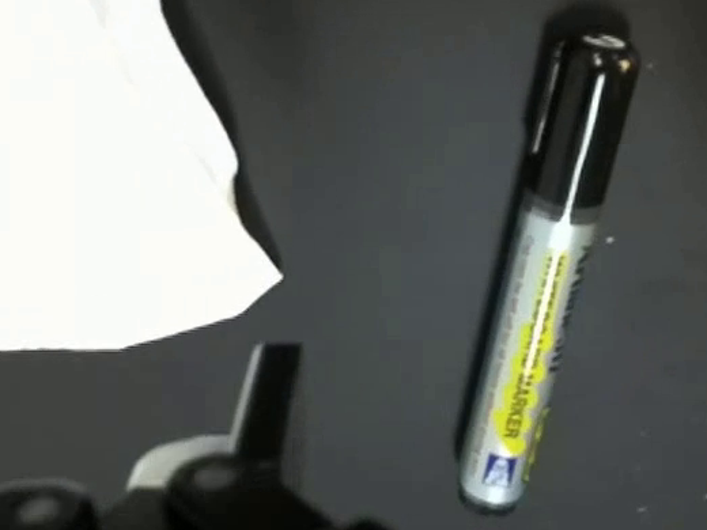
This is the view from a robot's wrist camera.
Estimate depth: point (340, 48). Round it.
I'd say 0.22 meters.

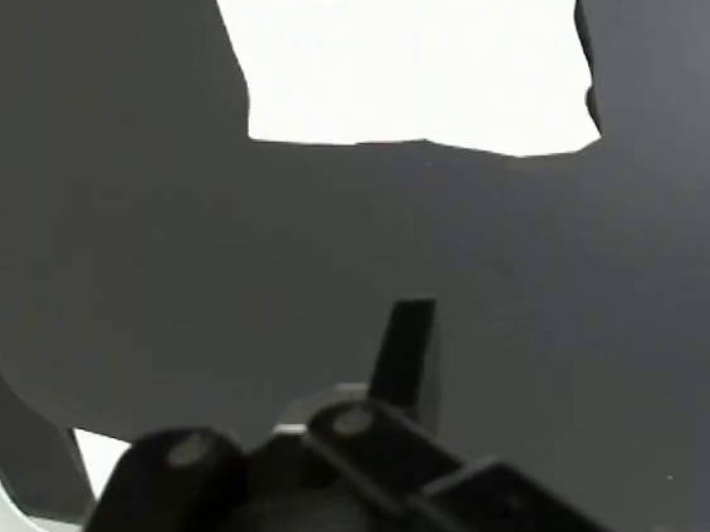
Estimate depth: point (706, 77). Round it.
I'd say 0.43 meters.

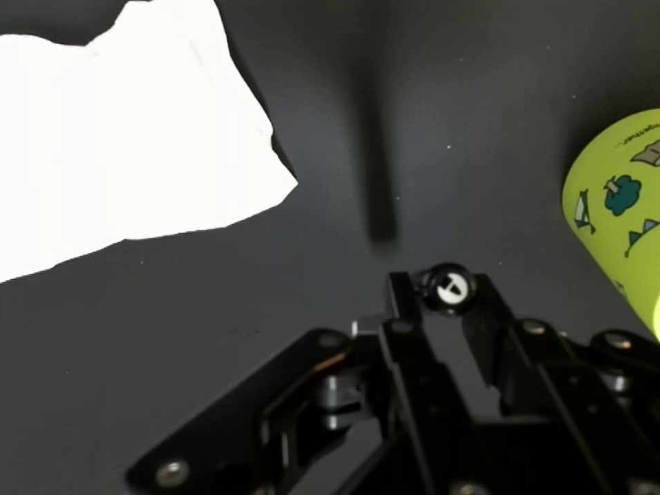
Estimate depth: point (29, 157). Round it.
I'd say 0.25 meters.

